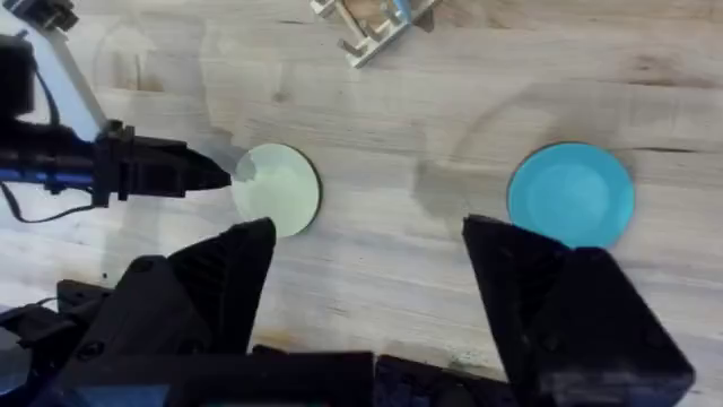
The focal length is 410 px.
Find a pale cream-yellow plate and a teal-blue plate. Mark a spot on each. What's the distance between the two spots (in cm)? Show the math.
Pale cream-yellow plate: pixel (278, 188), depth ≈ 50.6 cm
Teal-blue plate: pixel (571, 195), depth ≈ 41.5 cm
Offset across the image ≈ 31.3 cm
Depth offset = 50.6 - 41.5 = 9.1 cm
Straight-line distance = sqrt(offset across the image^2 + depth offset^2) = sqrt(31.3^2 + 9.1^2) = 32.6 cm
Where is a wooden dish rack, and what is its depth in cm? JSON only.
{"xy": [364, 26], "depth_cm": 43.9}
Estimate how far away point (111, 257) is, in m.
0.60
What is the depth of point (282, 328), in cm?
53.7
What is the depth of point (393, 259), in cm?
48.2
